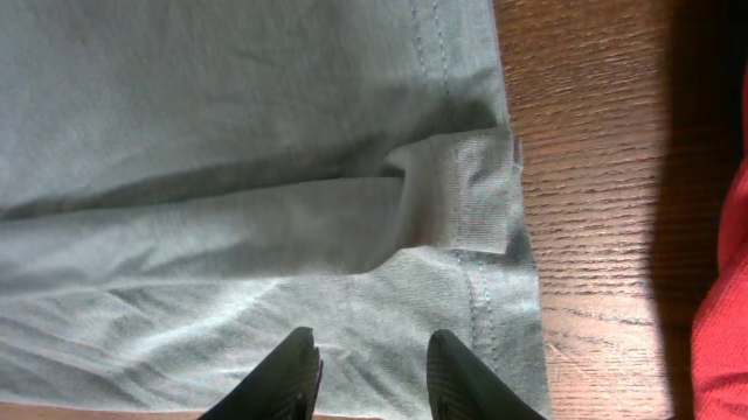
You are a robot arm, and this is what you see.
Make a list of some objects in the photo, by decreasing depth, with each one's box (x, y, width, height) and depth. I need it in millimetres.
1. gray cloth: [0, 0, 548, 420]; 136 mm
2. red fabric: [692, 72, 56, 348]; 100 mm

